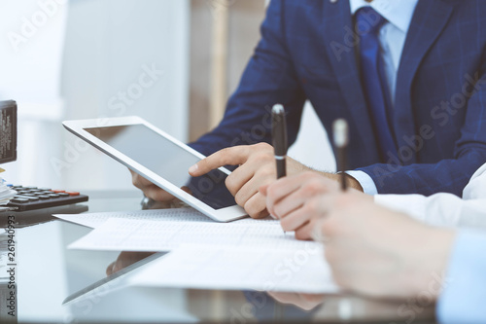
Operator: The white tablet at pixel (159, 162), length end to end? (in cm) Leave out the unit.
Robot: 23.3
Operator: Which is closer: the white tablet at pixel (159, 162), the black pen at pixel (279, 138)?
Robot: black pen
